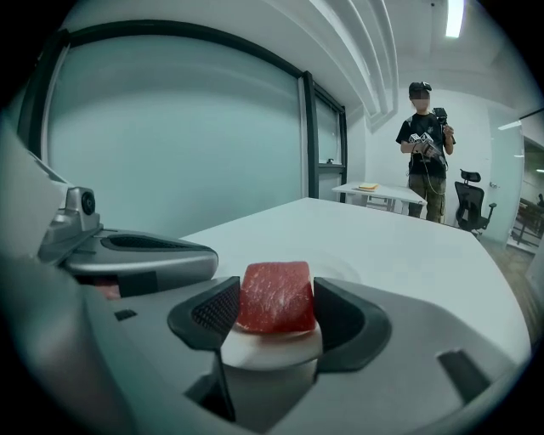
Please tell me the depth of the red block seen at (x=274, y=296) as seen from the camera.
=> 8.6 centimetres.
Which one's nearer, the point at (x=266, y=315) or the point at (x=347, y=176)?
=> The point at (x=266, y=315).
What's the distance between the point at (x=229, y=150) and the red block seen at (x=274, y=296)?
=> 72.9 centimetres.
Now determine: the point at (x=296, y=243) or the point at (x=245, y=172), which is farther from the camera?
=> The point at (x=245, y=172).
